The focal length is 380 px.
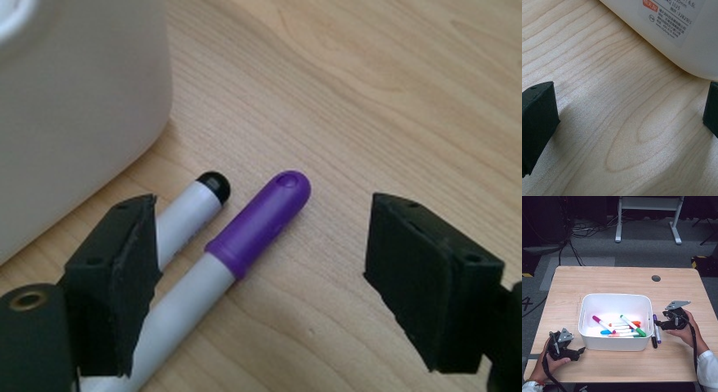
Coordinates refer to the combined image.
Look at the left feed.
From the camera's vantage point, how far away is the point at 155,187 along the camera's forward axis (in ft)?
0.508

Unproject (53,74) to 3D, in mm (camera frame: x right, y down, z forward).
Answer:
(-49, -28, 85)

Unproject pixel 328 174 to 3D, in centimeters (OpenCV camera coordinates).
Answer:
(2.8, -0.9, 16.5)

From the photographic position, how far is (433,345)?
0.075 m

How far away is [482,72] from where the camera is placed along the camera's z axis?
0.649 feet

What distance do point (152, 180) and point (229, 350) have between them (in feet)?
0.240

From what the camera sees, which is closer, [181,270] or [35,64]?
[35,64]

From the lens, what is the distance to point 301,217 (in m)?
0.156

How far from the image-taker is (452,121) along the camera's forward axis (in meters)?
0.183

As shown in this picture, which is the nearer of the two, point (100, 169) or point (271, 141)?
point (100, 169)

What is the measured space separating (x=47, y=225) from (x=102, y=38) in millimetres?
73

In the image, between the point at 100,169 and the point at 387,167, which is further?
the point at 387,167

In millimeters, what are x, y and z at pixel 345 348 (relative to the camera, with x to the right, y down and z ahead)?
(29, 53, 137)

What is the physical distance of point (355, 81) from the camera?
188 mm

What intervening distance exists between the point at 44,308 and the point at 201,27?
0.567 ft

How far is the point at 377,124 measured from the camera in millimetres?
179

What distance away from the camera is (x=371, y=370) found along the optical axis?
0.441ft

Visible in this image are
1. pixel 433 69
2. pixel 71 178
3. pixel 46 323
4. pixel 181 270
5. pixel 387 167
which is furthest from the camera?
pixel 433 69

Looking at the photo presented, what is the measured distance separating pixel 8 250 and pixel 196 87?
10.6cm

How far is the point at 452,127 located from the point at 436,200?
0.041 m

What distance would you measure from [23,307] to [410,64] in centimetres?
19.6

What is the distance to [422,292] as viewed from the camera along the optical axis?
3.11 inches

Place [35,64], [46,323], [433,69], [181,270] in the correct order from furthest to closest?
[433,69], [181,270], [35,64], [46,323]
